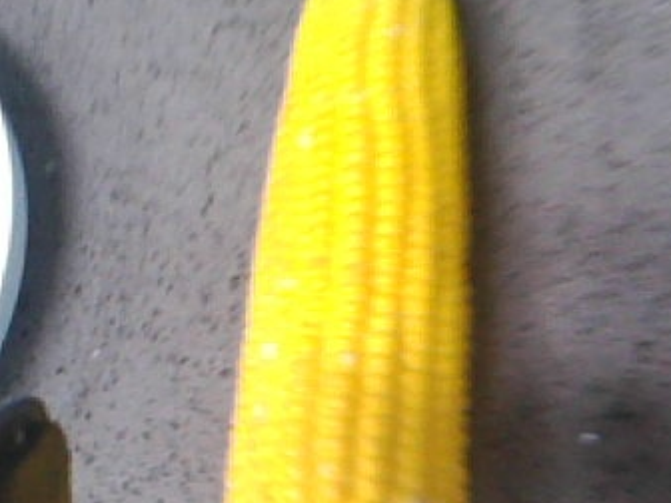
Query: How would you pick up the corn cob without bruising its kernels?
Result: Grip gently across its sides.
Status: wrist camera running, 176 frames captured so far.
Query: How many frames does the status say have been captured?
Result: 176 frames
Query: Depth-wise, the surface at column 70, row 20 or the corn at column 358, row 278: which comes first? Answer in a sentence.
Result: The nearer to the camera, of the surface at column 70, row 20 and the corn at column 358, row 278, is the corn at column 358, row 278.
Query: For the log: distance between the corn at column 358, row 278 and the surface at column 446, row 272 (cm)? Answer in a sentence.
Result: The estimated distance from the surface at column 446, row 272 to the corn at column 358, row 278 is 2 cm.
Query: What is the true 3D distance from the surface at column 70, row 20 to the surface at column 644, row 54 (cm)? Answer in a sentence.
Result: The segment joining the surface at column 70, row 20 and the surface at column 644, row 54 has a length of 17 cm.
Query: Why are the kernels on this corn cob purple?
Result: They aren't; they're yellow.
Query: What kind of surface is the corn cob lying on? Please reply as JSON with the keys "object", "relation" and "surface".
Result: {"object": "corn cob", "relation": "on", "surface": "grey speckled surface"}
